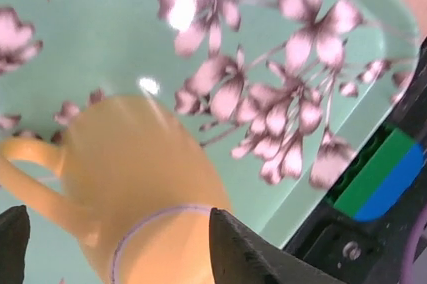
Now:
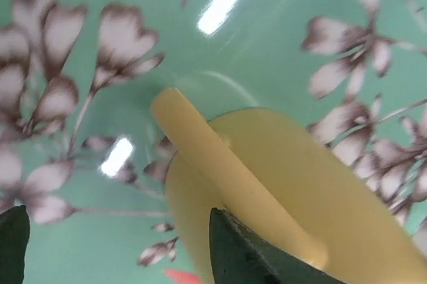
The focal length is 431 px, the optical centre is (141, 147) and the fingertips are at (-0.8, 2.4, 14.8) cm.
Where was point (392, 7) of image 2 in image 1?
out of view
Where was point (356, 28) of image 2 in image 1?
out of view
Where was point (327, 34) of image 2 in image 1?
[177, 2]
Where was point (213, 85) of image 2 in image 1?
[92, 59]
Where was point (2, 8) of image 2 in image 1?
out of view
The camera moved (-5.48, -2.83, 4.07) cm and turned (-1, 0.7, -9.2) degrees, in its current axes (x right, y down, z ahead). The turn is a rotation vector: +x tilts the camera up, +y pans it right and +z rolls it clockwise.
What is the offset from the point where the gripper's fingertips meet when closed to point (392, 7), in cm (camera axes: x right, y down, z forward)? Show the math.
Match in image 1: out of view, so can't triangulate
Estimated depth ≈ 19.4 cm
Right of the camera = (x − centre x) × depth ÷ focal length = (392 − 141) × 19.4 ÷ 431 = 11.3 cm
Down from the camera = (y − centre y) × depth ÷ focal length = (7 − 147) × 19.4 ÷ 431 = -6.3 cm
From the fingertips = (right, down, depth) − fingertips = (11.3, -6.3, 19.4) − (-0.8, 2.4, 14.8) = (12.1, -8.7, 4.6) cm
Between the fingers? no
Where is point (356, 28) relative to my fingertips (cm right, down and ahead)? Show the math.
Match in image 1: out of view, so can't triangulate
Estimated depth ≈ 19.5 cm
Right of the camera = (x − centre x) × depth ÷ focal length = (356 − 141) × 19.5 ÷ 431 = 9.7 cm
Down from the camera = (y − centre y) × depth ÷ focal length = (28 − 147) × 19.5 ÷ 431 = -5.4 cm
From the fingertips = (right, down, depth) − fingertips = (9.7, -5.4, 19.5) − (-0.8, 2.4, 14.8) = (10.5, -7.8, 4.7) cm
Between the fingers? no
